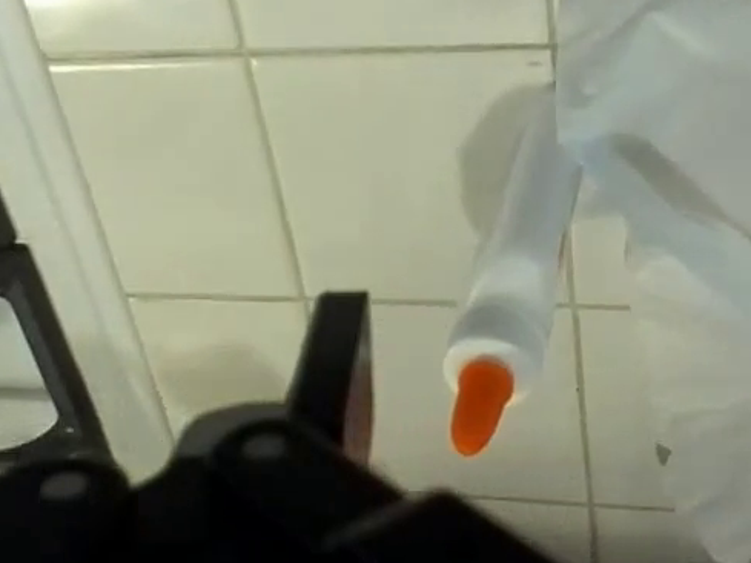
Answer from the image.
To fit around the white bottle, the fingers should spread 0.025 m.
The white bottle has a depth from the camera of 0.302 m.
